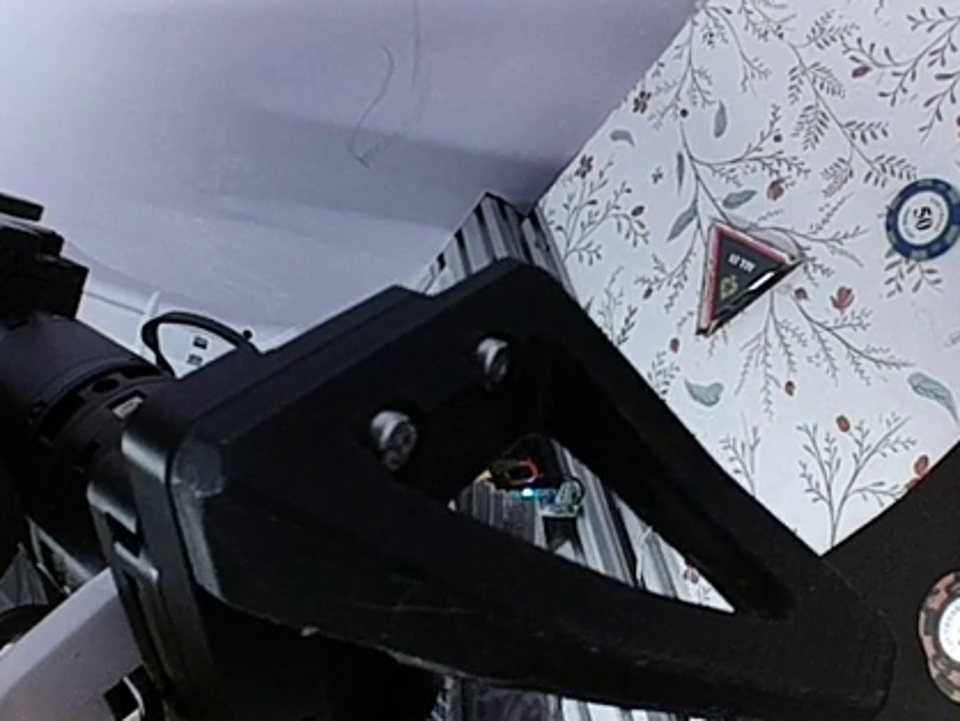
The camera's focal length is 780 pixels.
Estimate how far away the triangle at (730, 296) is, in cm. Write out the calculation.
Actual size: about 5.2 cm
Endpoints: (714, 332), (755, 242)
Apparent size = sqrt((755 - 714)^2 + (332 - 242)^2) = 99 px
Depth = focal length * actual size / apparent size = 780 * 5.2 / 99 = 41.0 cm
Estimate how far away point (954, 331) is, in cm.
29.1
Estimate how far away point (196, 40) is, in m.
0.49
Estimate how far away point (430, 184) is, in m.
0.63
